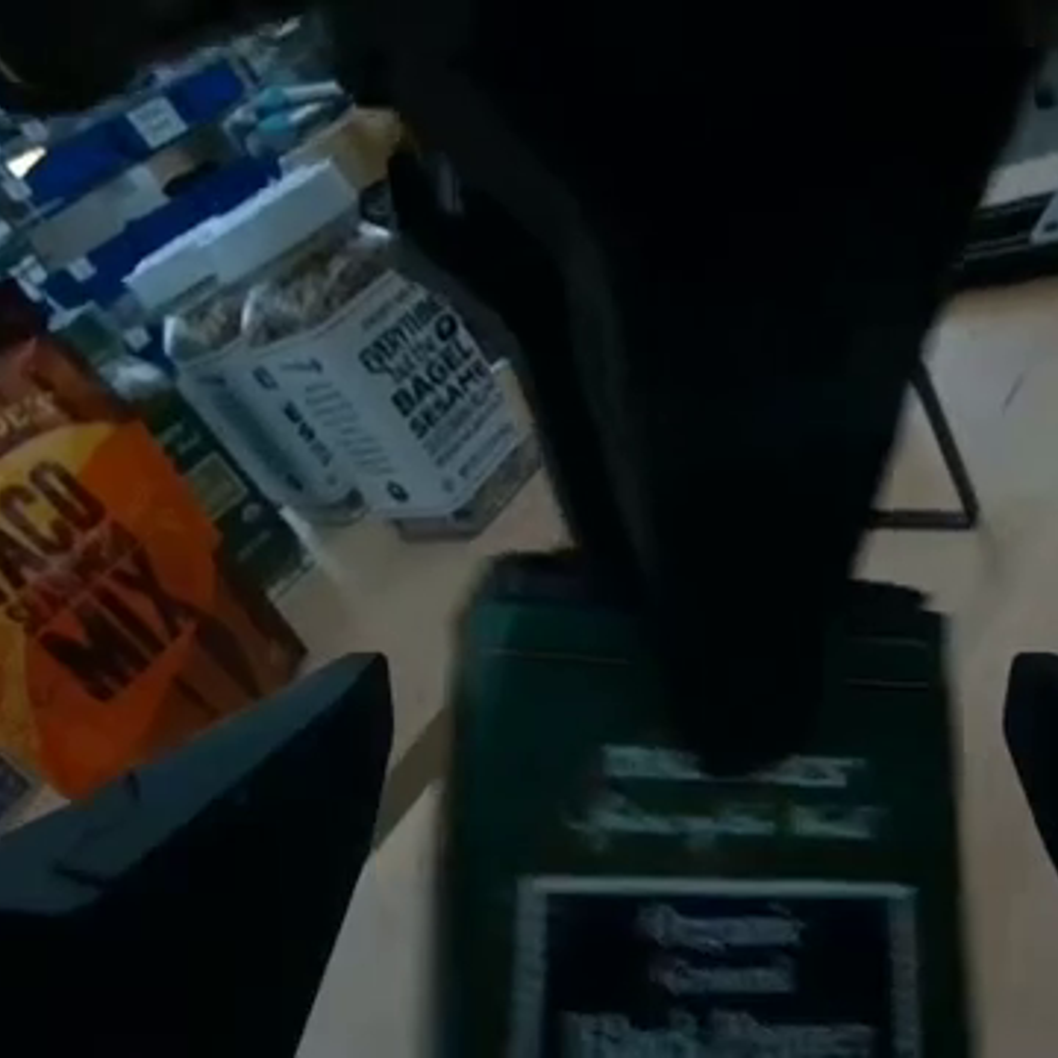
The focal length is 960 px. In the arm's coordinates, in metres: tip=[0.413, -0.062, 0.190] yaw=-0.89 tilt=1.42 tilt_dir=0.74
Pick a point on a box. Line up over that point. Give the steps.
Box: at (697, 880)
Spot straight below the gripper: (705, 703)
Gap right in the image ≈ -0.006 m
Gap up in the image ≈ -0.016 m
Image right, in the arm's axes = (cos(yaw), sin(yaw)) = (cos(-0.89), sin(-0.89)) = (0.629, -0.777)
Image up, in the arm's axes = (-sin(yaw), cos(yaw)) = (0.777, 0.629)
Move = gap right × image right + gap up × image up = -0.006 × (0.629, -0.777) + (-0.016) × (0.777, 0.629) = (-0.016, -0.005) m
Goal = tip + move = (0.413, -0.062) + (-0.016, -0.005) = (0.397, -0.067) m
Length of the move = √((-0.016)² + (-0.005)²) = 0.017 m
Lined up before moving (within 0.02 m)? 0.017 < 0.02, so yes
